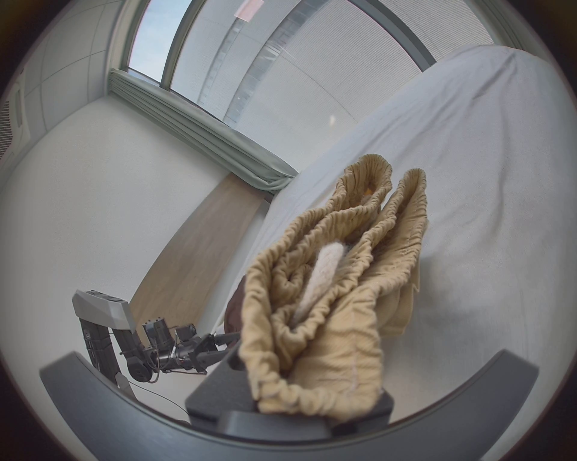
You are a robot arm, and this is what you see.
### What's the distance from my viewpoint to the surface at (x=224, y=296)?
Its depth is about 90.1 centimeters.

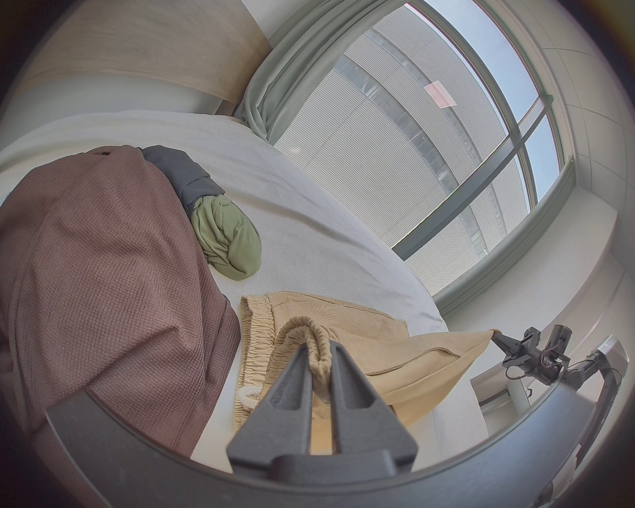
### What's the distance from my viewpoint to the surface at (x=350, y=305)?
Its depth is about 34.1 centimeters.

